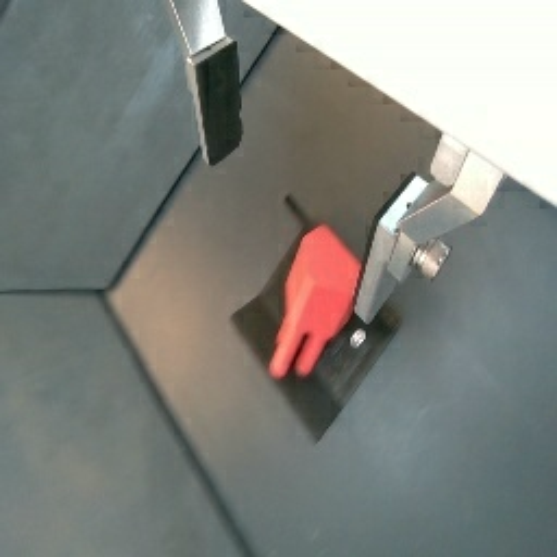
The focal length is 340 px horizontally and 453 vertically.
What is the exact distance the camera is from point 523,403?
0.278 m

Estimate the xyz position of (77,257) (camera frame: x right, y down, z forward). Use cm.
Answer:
(-23.8, -1.9, 41.2)

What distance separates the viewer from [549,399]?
273 mm

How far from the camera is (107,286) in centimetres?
43.2

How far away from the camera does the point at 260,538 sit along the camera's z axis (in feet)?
1.105

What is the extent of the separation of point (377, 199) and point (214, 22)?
23.6 centimetres

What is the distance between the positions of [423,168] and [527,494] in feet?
0.739

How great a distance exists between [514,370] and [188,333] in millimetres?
319

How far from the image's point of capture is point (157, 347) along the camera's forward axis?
0.402 metres

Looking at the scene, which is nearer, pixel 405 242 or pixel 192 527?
pixel 405 242

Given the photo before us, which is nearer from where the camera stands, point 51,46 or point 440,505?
point 440,505

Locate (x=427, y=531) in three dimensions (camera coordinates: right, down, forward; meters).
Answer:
(0.134, 0.164, 0.290)

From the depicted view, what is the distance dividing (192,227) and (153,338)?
0.362 ft

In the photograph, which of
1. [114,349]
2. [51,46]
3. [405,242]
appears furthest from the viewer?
[114,349]

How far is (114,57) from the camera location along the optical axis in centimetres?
36.0

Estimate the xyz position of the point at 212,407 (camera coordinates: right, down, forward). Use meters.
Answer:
(-0.065, 0.106, 0.370)

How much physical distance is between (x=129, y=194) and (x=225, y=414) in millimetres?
224

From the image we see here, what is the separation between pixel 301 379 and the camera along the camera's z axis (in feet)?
1.047

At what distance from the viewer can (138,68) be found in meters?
0.368

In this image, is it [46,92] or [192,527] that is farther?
[46,92]

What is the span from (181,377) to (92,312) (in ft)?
0.450

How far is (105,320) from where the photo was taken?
420mm

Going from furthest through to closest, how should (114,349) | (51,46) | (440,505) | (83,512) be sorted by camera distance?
(114,349) > (51,46) > (83,512) > (440,505)
